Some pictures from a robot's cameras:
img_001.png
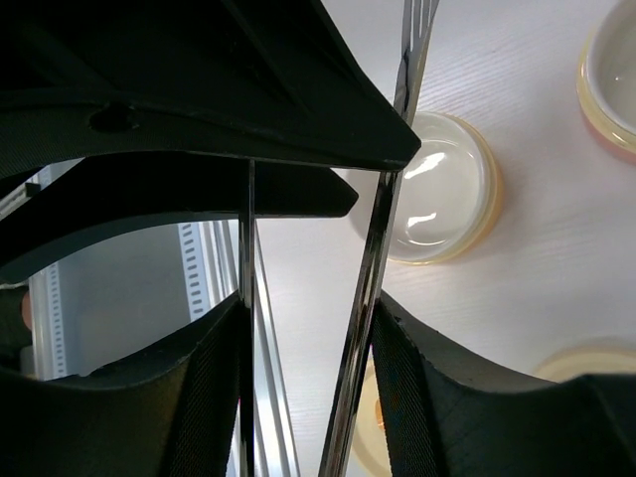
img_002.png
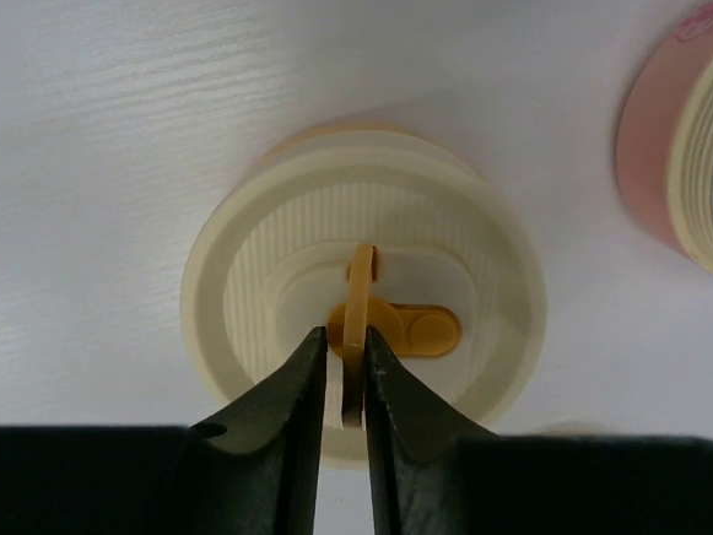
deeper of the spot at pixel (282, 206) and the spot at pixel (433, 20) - the spot at pixel (433, 20)
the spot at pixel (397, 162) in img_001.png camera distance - 4.2 inches
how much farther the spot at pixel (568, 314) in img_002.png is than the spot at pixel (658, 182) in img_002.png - 2.4 inches
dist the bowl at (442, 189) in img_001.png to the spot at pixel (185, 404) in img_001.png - 11.0 inches
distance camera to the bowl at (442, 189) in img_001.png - 12.3 inches
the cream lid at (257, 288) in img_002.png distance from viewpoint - 5.8 inches
